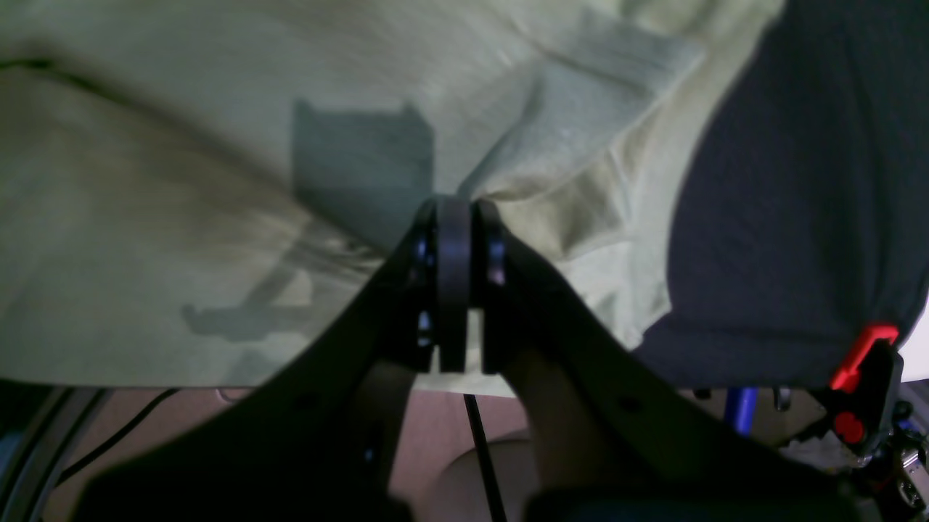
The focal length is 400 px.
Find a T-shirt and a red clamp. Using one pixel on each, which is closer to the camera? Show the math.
T-shirt: at (181, 145), depth ~ 14.3 cm
Red clamp: at (864, 348), depth ~ 28.0 cm
Compare the depths: 14.3 < 28.0
Closer: T-shirt
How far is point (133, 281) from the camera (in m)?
0.16
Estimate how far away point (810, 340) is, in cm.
27.0
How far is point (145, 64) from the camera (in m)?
0.13
